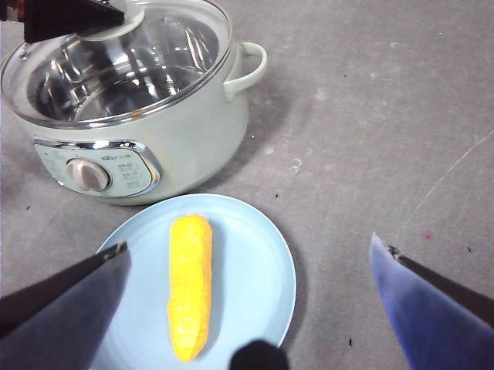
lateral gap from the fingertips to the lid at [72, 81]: left by 216 millimeters
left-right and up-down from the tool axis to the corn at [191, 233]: left by 59 millimeters; down by 92 millimeters
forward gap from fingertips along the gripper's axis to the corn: 177 millimeters
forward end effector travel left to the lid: 323 millimeters
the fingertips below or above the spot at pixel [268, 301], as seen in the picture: above
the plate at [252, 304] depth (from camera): 318 millimeters
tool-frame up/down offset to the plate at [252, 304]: down by 146 millimeters
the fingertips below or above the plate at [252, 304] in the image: above
